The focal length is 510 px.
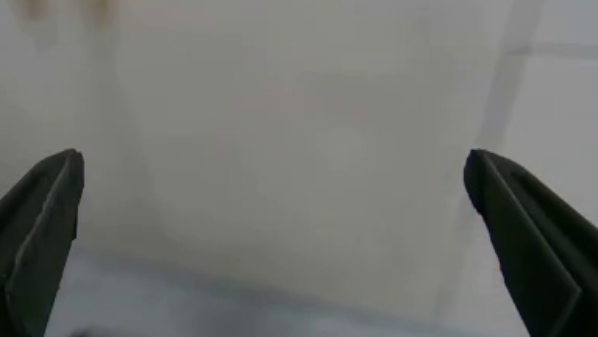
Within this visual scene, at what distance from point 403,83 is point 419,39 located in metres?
0.042

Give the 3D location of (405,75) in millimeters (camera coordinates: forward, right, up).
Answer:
(429, 85, 75)

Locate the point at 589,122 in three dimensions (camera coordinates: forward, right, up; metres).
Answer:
(0.425, 0.224, 0.036)

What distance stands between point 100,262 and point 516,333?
0.656m

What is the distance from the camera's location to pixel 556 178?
0.473 m

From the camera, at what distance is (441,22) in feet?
1.274

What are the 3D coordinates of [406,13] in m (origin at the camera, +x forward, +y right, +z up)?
(0.389, 0.078, 0.114)

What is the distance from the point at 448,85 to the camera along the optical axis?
427 millimetres

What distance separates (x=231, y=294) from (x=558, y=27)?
606 mm

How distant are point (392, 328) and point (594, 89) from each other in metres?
0.464

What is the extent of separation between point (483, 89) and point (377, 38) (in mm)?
94

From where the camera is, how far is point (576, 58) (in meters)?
0.388

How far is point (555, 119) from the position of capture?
1.409 feet

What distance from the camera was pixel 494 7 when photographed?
1.222 ft

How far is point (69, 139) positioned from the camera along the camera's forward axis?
604mm

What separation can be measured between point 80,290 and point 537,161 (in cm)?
72.7

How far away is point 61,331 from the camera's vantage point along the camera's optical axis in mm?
801

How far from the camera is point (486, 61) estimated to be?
1.327 ft
